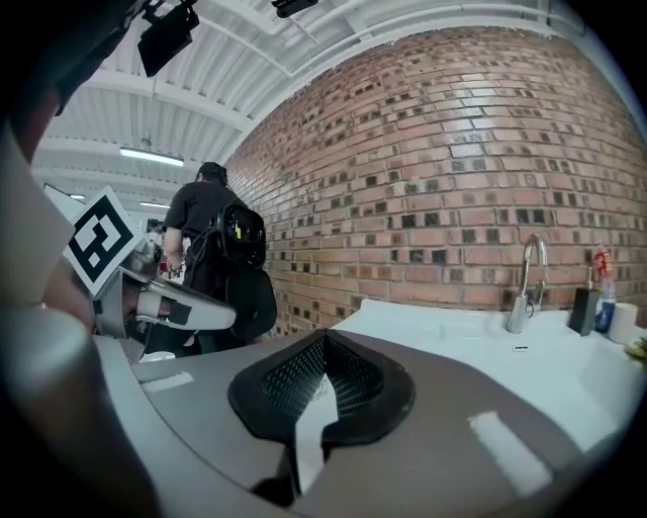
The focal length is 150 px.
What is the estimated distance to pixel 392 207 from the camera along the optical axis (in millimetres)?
515

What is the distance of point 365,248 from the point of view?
22.72 inches

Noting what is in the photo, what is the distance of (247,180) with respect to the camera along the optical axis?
1.28m

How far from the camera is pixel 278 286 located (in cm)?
89.6

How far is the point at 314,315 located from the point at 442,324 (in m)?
0.54

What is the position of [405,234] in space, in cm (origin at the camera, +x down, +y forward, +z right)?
(-7.1, 48.6, 28.2)

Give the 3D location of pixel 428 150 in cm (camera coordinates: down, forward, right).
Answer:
(-38.3, 42.6, 38.0)

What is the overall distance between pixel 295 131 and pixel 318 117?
21.2 centimetres

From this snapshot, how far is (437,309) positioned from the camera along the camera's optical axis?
1.336ft

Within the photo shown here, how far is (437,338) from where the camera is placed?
0.32 m

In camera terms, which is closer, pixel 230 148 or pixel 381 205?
pixel 381 205

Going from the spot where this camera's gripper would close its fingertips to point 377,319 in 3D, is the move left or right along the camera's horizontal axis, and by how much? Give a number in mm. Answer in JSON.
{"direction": "right", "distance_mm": 180}

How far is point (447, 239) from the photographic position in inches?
15.92

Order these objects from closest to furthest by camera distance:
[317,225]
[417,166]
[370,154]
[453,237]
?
[453,237] → [417,166] → [370,154] → [317,225]

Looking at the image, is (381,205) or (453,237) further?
(381,205)

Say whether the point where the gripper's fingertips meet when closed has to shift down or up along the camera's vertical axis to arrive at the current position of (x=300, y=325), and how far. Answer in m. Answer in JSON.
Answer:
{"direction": "down", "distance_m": 0.329}

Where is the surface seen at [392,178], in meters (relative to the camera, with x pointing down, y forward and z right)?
(-0.289, 0.513, 0.259)

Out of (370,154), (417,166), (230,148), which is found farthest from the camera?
(230,148)

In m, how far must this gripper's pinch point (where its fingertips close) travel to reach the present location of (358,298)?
0.52

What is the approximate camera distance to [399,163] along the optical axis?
0.49m

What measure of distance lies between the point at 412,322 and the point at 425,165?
536 mm

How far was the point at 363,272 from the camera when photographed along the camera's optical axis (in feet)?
1.90

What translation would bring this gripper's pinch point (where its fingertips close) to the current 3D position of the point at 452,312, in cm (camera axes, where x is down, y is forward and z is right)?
(12.6, 26.7, 40.5)

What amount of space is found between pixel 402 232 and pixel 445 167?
27.9cm

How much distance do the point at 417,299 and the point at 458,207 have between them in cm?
33.2

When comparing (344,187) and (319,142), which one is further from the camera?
(319,142)

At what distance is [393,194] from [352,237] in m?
0.23
